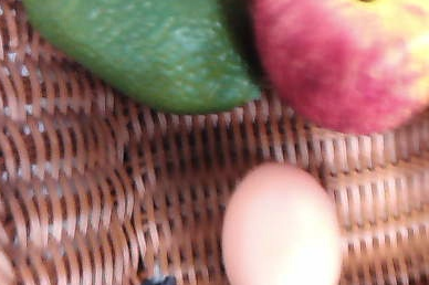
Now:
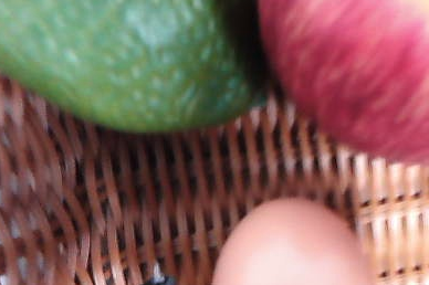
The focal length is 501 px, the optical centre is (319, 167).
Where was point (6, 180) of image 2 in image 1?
[80, 151]
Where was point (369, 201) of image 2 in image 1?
[336, 173]
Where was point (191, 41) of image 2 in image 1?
[214, 48]
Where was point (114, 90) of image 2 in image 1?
[164, 80]
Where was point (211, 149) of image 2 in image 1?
[221, 135]
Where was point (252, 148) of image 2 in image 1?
[251, 134]
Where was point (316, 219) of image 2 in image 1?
[296, 173]
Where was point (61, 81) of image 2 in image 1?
[131, 73]
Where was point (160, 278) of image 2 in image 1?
on the gripper
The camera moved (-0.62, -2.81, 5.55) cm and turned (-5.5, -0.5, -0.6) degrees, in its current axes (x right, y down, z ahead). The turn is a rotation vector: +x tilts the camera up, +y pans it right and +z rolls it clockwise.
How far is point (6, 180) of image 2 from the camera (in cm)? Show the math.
Same point in image 1: (80, 151)
Lens distortion: small
Without the rotation = (80, 151) rotated by (5.5, 0.5, 0.6) degrees = (84, 100)
Shift in y = 100 - 180 = -80 px
Pixels from centre = 100 - 167 = -67 px
Depth = (focal length × move down - pixels from centre × move ahead) / shift = (501 × (-2.81) - (-67) × 5.55) / (-80) = (-1407.81 - (-371.85)) / (-80) = -1035.96 / (-80) = 12.9 cm
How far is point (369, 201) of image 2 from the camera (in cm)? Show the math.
Same point in image 1: (336, 173)
Lens distortion: small
Without the rotation = (336, 173) rotated by (5.5, 0.5, 0.6) degrees = (341, 125)
Shift in y = 125 - 201 = -76 px
Pixels from centre = 125 - 167 = -42 px
Depth = (focal length × move down - pixels from centre × move ahead) / shift = (501 × (-2.81) - (-42) × 5.55) / (-76) = (-1407.81 - (-233.1)) / (-76) = -1174.71 / (-76) = 15.5 cm
